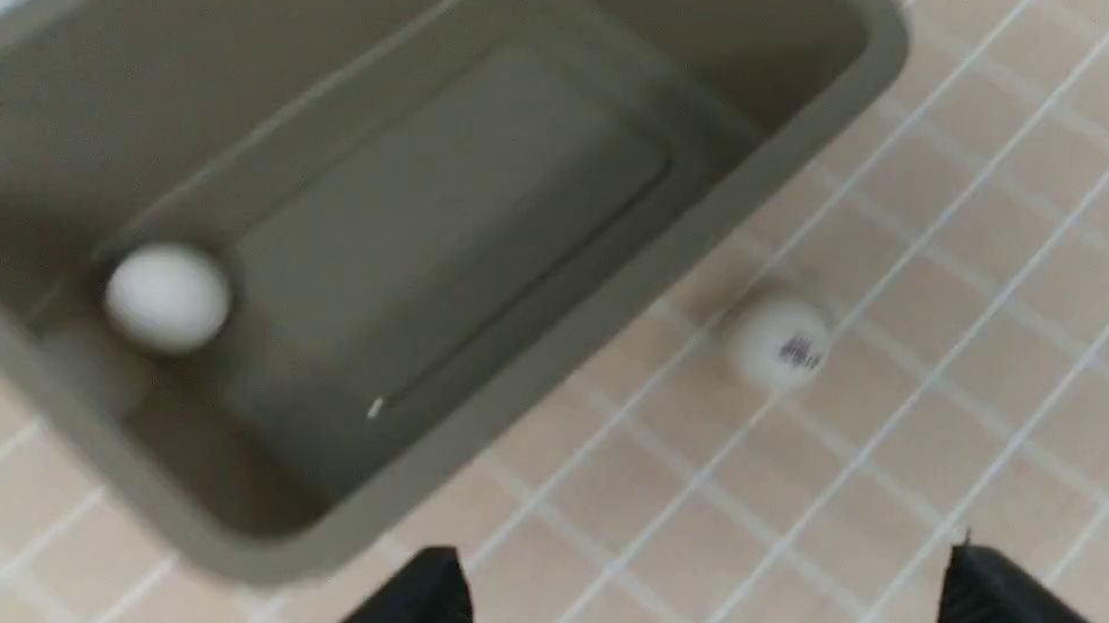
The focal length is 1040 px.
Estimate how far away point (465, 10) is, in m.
0.479
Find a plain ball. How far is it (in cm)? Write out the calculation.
Location: (166, 299)
Edges: (140, 345), (197, 250)
Apparent span = √((197 − 140)² + (345 − 250)²) = 111 px
Actual span ≈ 4.1 cm
Depth = focal length × actual span / apparent span = 1040 × 4.1 / 111 = 38.4 cm
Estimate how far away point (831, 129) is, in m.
0.363
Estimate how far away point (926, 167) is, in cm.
46.5
